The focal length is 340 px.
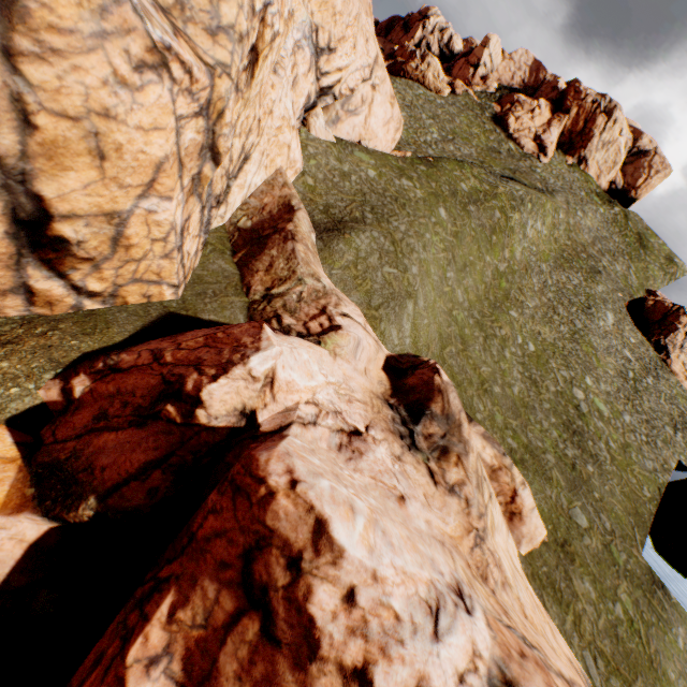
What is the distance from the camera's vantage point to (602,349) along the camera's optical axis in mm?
38062

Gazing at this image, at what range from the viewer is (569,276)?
141 ft

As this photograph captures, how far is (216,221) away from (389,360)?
39.1 feet

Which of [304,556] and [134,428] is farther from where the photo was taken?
[134,428]

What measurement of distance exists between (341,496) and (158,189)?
1085cm

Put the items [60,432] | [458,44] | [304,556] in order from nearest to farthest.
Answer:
[304,556], [60,432], [458,44]

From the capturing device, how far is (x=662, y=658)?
56.6 ft

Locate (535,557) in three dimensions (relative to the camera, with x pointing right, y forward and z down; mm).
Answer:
(9797, 17562, 10949)

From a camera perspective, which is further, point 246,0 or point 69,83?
point 246,0

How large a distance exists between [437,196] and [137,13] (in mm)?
26308

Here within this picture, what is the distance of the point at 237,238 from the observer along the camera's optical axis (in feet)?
60.5

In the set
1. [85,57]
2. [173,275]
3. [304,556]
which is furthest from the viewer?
[173,275]

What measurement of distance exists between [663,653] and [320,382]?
22807mm

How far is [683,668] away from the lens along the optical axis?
17656mm

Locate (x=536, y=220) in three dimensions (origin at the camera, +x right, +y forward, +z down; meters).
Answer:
(23.12, 41.22, -14.75)

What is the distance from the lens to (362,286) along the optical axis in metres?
20.4

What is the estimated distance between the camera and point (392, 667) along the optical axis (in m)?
6.39

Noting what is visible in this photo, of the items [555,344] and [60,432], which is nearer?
[60,432]

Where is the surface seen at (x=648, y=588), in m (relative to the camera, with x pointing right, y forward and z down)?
(17.60, 19.80, 14.14)

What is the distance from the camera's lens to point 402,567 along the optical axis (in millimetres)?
7395

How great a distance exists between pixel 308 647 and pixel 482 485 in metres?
11.4

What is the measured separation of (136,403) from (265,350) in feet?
13.2

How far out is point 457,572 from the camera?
996 centimetres
